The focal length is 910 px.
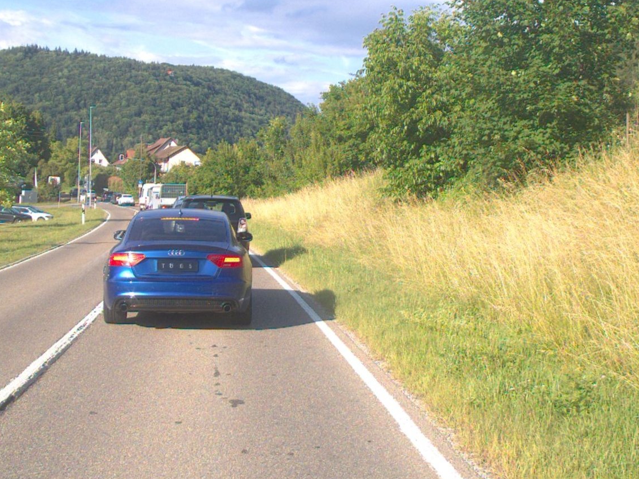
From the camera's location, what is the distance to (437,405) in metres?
7.03

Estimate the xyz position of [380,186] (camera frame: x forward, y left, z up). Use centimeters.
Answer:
(3666, -247, 202)

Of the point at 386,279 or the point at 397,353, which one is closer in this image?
the point at 397,353

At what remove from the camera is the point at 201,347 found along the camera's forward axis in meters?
9.55

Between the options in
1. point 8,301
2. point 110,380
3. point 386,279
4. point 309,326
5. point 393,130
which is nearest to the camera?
point 110,380

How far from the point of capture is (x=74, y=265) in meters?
20.3

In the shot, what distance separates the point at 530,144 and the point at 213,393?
14.9 m

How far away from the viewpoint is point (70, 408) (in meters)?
6.69

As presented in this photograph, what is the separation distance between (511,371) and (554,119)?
580 inches

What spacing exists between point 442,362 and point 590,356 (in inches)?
53.5

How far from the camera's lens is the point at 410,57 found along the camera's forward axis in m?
29.2

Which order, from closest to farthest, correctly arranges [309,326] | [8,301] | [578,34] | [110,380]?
[110,380] → [309,326] → [8,301] → [578,34]

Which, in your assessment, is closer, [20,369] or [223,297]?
[20,369]

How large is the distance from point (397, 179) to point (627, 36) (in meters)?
9.85

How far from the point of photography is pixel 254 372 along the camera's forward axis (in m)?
8.24

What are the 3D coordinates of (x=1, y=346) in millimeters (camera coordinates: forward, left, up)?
(9256, 3259, -1054)

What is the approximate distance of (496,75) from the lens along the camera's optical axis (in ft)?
67.3

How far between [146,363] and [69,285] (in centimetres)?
780

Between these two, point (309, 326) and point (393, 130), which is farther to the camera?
point (393, 130)

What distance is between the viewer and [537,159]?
2043 cm

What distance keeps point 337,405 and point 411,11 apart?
23559 mm

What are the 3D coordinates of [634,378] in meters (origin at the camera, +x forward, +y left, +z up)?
(6.92, -2.33, -0.98)

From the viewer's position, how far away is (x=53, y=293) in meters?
14.4
